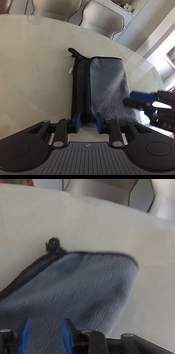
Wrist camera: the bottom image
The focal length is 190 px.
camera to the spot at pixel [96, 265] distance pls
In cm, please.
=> The spot at pixel [96, 265] sits 24.1 cm from the camera.
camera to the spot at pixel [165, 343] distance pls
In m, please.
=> The depth of the spot at pixel [165, 343] is 0.210 m.
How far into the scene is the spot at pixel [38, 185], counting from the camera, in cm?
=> Looking through the camera, the spot at pixel [38, 185] is about 139.8 cm away.
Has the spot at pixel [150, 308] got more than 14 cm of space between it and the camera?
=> Yes.
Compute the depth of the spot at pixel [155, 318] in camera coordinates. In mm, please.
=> The spot at pixel [155, 318] lies at roughly 236 mm from the camera.
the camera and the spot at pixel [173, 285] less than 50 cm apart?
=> Yes.
